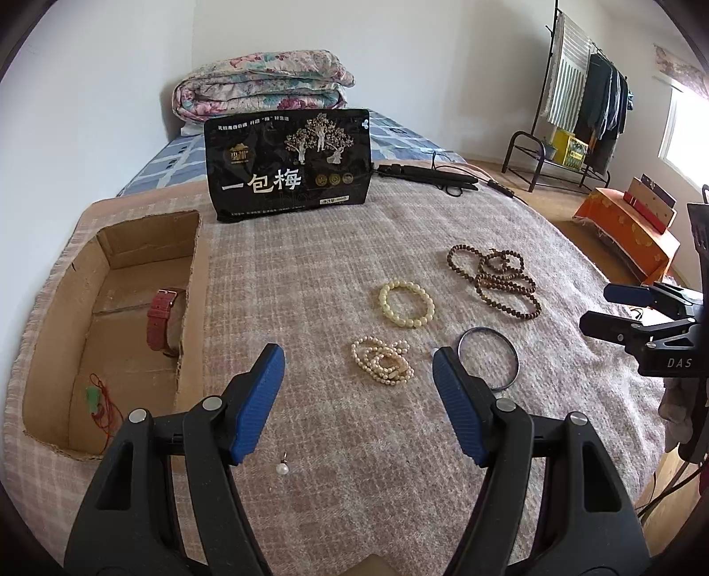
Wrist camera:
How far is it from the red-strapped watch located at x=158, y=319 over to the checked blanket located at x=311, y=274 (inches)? About 6.5 in.
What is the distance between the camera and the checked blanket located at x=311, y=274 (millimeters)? 292 mm, roughly.
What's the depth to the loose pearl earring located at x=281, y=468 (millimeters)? Roughly 149 mm.
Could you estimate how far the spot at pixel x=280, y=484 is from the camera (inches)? I'd say 5.6 in.
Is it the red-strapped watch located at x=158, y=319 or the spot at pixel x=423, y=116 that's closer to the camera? The red-strapped watch located at x=158, y=319 is closer.
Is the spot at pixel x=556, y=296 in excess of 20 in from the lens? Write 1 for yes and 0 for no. 0
